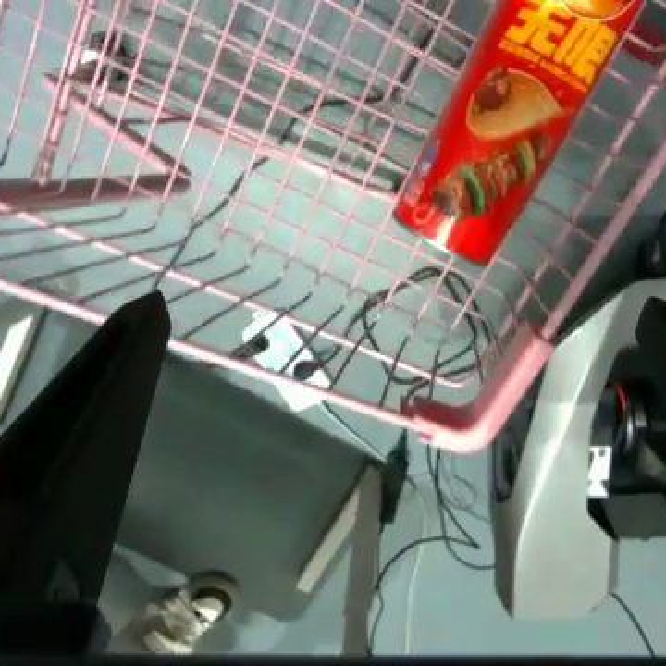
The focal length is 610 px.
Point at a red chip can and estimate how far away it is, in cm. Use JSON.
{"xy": [541, 56], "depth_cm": 31.1}
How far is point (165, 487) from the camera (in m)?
1.28
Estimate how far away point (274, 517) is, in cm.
130.0
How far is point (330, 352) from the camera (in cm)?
112.5
